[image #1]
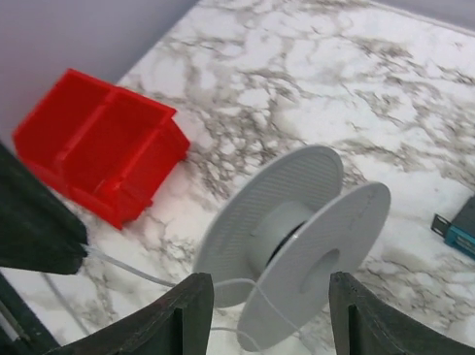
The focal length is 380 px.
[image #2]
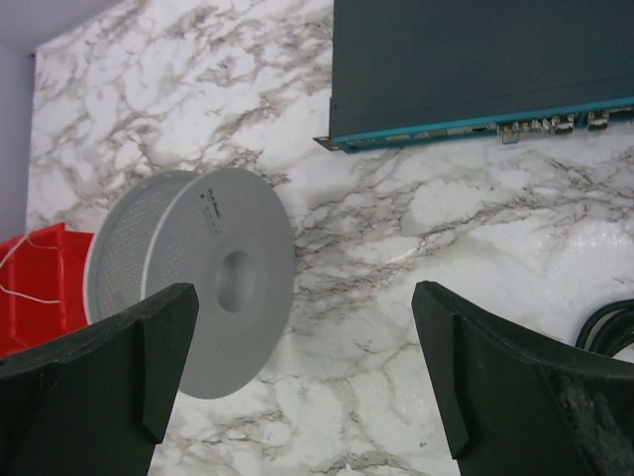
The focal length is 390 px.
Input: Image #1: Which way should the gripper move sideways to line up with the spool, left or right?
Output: Right.
